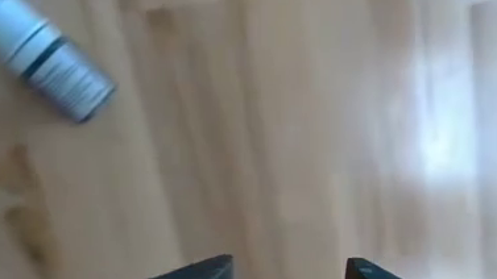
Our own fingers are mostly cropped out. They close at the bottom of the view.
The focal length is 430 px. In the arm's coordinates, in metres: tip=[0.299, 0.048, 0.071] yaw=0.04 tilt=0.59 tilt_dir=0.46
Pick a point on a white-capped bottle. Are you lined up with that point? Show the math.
White-capped bottle: pixel (33, 49)
Going straight down, the gripper lands at: (174, 222)
Offset right in the picture: about -0.052 m
Offset up in the picture: about 0.061 m
Picture right, in the arm's axes = (cos(yaw), sin(yaw)) = (cos(0.04), sin(0.04)) = (0.999, 0.040)
Picture up, in the arm's axes = (-sin(yaw), cos(yaw)) = (-0.040, 0.999)
Move = offset right * picture right + offset up * picture up = -0.052 * (0.999, 0.040) + 0.061 * (-0.040, 0.999) = (-0.054, 0.059) m
Goal = tip + move = (0.299, 0.048) + (-0.054, 0.059) = (0.245, 0.107) m
Length of the move = sqrt((-0.054)^2 + 0.059^2) = 0.080 m
Lined up (within 0.02 m)? 0.080 >= 0.02, so no
